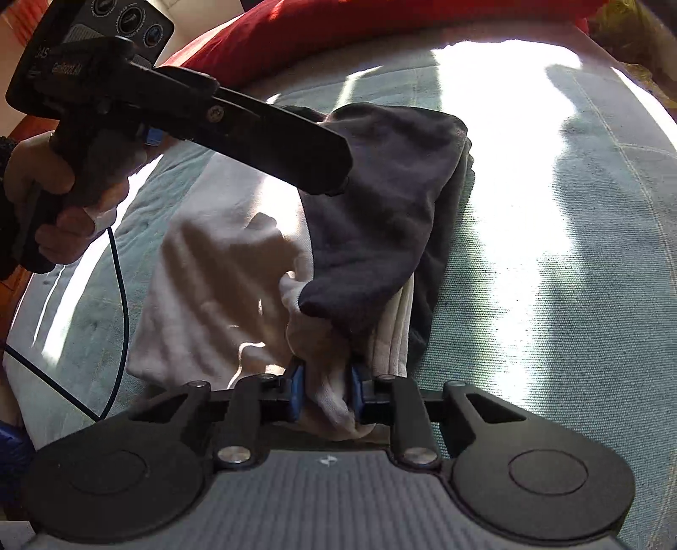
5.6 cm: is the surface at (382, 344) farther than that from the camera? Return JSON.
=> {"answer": true}
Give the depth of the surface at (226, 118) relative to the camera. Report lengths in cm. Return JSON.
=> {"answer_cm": 6.8}
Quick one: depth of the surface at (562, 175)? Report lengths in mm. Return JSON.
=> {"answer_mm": 166}
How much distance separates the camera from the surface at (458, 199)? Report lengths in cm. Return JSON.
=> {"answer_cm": 18.5}
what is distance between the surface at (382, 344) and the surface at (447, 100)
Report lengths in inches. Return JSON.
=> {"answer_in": 10.3}
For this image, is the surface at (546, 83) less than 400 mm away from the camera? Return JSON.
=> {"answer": true}
